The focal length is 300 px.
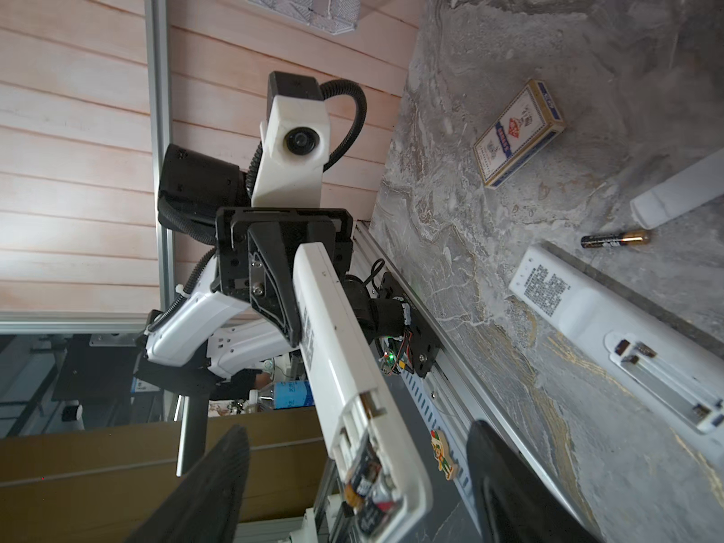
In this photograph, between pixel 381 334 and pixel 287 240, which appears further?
pixel 381 334

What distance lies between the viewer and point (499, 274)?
35.1cm

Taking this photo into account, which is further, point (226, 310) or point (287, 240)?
point (226, 310)

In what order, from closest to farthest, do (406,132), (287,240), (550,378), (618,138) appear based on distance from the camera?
(287,240)
(618,138)
(550,378)
(406,132)

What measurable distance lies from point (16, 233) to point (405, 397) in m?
0.785

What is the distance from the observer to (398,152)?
0.595 meters

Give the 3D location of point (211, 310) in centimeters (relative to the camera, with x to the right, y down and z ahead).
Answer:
(-17.6, 4.2, 35.1)

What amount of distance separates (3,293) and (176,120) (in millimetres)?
498

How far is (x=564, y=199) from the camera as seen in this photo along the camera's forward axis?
0.285 metres

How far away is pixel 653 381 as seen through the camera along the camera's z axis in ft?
0.682

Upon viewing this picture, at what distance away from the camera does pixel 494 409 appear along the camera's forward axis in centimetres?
35.0

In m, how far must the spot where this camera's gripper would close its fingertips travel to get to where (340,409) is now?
0.018

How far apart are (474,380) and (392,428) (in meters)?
0.319

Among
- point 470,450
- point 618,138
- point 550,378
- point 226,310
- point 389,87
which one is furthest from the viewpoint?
point 389,87

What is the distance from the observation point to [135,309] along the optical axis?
699 millimetres

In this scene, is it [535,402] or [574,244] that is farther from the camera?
[535,402]

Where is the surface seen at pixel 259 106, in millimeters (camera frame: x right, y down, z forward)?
(-202, -304, 587)

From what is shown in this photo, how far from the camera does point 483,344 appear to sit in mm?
367

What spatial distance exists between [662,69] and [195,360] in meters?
0.574

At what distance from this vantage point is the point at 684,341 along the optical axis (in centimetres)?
19.8

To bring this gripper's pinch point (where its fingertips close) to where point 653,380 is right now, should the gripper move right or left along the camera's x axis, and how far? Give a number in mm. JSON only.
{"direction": "right", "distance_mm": 198}

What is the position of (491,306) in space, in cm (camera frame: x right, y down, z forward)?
(15.2, 3.8, 36.1)

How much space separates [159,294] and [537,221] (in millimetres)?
740

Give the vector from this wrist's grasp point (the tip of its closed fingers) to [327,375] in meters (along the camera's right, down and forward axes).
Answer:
(-0.011, -0.009, 0.029)

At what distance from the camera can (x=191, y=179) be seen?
0.811ft

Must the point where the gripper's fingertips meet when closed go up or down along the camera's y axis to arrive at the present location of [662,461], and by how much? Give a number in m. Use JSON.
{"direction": "down", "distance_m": 0.073}

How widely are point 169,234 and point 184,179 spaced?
449 mm
